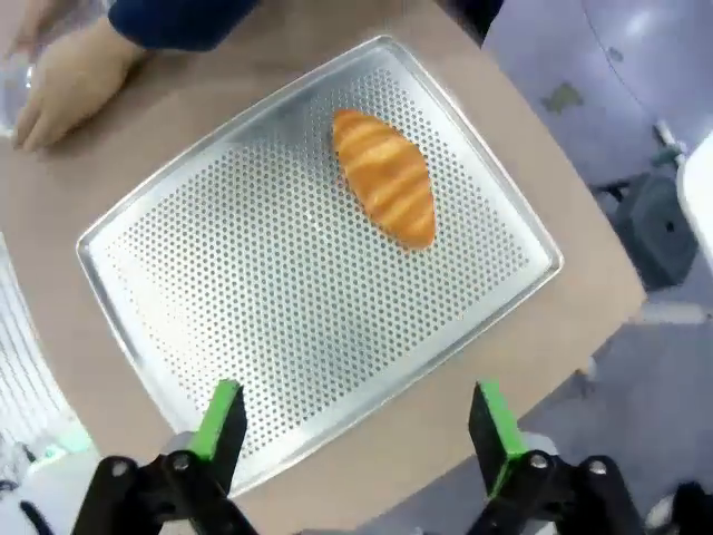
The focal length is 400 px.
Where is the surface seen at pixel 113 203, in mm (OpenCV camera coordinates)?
(-258, -76, 368)

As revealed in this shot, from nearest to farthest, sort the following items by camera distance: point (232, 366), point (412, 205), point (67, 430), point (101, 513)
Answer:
point (101, 513) → point (412, 205) → point (232, 366) → point (67, 430)

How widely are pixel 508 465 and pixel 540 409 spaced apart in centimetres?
133.9

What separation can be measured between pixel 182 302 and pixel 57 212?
200mm

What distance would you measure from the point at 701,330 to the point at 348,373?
1751 millimetres

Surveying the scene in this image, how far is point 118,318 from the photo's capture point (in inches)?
14.05

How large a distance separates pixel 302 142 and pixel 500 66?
4.312 feet

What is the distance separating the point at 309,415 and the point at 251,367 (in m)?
0.069

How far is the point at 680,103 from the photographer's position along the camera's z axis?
4.457ft

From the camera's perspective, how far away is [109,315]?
34.9 centimetres

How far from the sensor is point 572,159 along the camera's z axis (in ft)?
4.307

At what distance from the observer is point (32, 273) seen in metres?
0.360

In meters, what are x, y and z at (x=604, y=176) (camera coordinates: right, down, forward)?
(0.945, -0.378, 1.312)

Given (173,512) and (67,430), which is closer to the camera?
(173,512)

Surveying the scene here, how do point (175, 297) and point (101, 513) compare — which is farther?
point (175, 297)

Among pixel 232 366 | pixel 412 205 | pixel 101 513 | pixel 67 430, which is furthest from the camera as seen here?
pixel 67 430

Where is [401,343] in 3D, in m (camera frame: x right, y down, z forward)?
(0.040, 0.062, 0.363)

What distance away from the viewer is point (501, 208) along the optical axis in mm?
374

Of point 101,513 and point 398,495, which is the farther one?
point 398,495

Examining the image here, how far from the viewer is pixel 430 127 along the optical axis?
1.240 feet

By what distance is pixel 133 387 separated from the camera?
354 millimetres

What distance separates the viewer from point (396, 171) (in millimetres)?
324

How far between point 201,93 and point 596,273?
1.508ft
